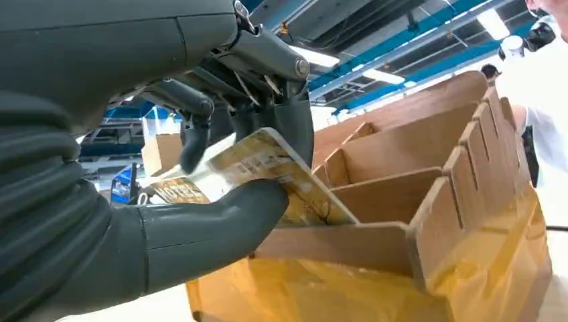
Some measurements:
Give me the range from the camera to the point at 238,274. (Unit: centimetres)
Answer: 17.2 cm
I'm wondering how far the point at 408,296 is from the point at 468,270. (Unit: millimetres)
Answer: 26 mm
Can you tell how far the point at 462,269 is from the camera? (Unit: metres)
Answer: 0.098 m
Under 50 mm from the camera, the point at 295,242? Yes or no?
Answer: no
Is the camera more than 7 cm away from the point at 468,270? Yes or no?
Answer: yes
